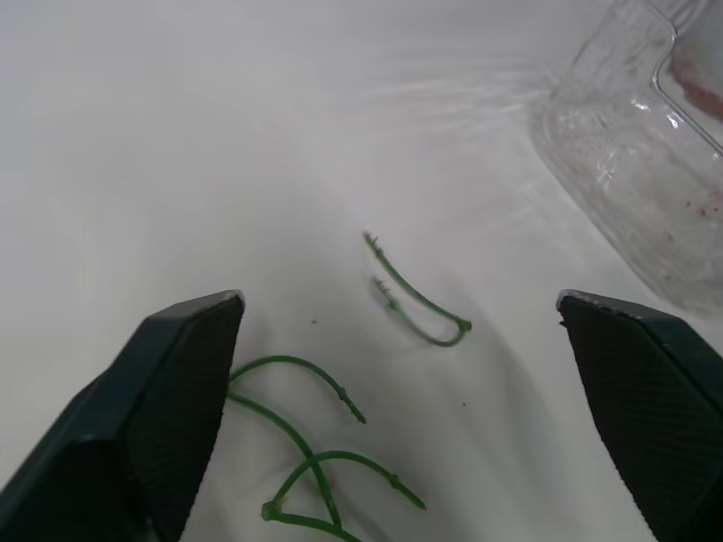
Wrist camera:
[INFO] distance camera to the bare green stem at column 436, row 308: 16.6 cm.
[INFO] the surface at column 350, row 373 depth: 14.1 cm.
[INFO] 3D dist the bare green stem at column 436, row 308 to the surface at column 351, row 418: 5.5 cm.
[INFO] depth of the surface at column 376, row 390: 14.0 cm.
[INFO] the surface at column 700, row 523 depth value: 6.2 cm.
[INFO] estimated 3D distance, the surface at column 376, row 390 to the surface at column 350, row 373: 1.0 cm.
